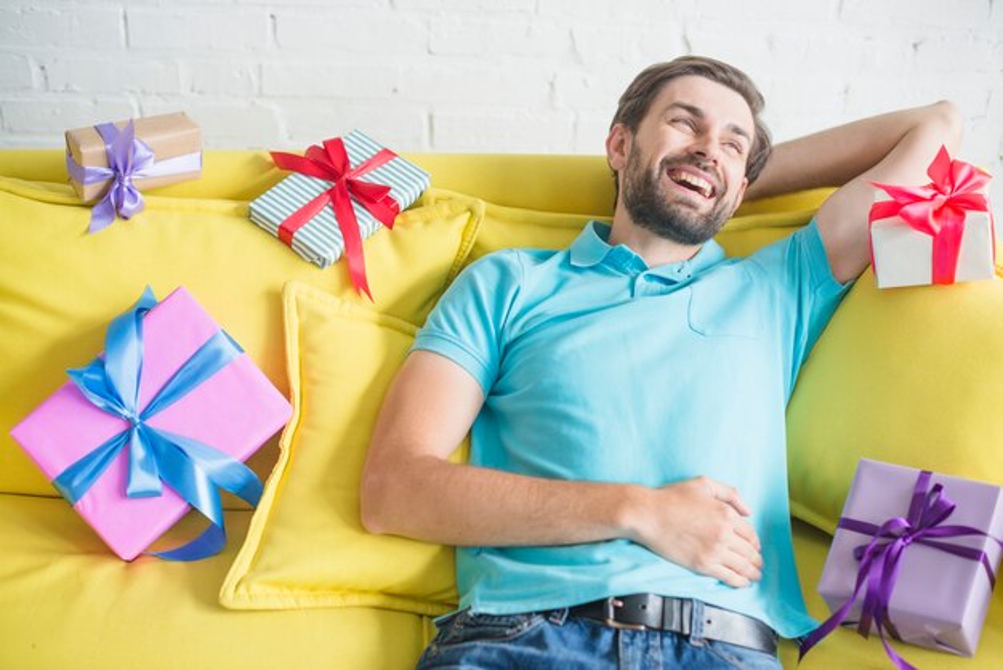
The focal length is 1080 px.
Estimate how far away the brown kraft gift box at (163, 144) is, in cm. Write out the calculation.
Edges: (68, 168), (202, 146)
True size ≈ 22.3 cm
Size in the image = √((202 − 68)² + (168 − 146)²) = 136 px
Distance from the camera = focal length × true size ÷ size in the image = 1080 × 22.3 ÷ 136 = 177.1 cm
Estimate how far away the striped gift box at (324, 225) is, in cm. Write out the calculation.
Edges: (292, 250), (411, 162)
True size ≈ 24.0 cm
Size in the image = √((411 − 292)² + (250 − 162)²) = 148 px
Distance from the camera = focal length × true size ÷ size in the image = 1080 × 24.0 ÷ 148 = 175.1 cm
